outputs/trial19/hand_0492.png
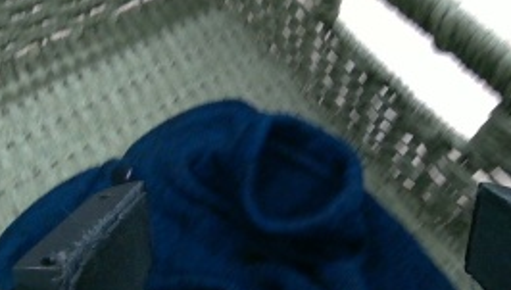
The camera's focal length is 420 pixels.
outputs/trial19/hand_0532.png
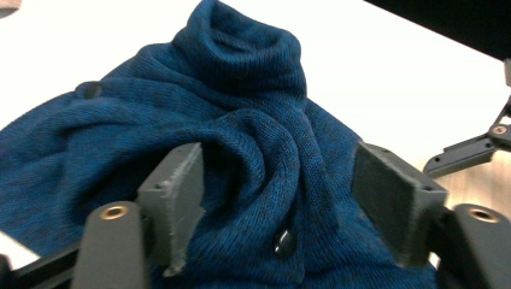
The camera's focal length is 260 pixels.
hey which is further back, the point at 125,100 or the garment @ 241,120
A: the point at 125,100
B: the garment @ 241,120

A: the point at 125,100

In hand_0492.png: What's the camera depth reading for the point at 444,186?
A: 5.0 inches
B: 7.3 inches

B: 7.3 inches

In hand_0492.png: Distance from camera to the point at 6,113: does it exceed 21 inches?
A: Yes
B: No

B: No

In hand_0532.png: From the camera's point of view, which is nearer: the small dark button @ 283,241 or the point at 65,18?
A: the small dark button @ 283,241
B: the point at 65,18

A: the small dark button @ 283,241

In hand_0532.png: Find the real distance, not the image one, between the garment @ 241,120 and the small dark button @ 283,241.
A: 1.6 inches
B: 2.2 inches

B: 2.2 inches

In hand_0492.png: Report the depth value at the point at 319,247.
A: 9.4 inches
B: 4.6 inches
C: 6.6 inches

C: 6.6 inches

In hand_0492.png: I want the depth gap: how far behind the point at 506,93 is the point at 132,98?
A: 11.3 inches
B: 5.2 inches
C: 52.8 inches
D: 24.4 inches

B: 5.2 inches

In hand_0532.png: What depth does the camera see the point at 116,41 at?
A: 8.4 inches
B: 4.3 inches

A: 8.4 inches

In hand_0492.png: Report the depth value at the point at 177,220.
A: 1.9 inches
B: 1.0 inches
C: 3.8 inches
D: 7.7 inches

D: 7.7 inches

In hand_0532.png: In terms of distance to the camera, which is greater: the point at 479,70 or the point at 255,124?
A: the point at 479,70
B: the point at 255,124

A: the point at 479,70

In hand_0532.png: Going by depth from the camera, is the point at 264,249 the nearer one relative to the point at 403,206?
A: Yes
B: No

B: No

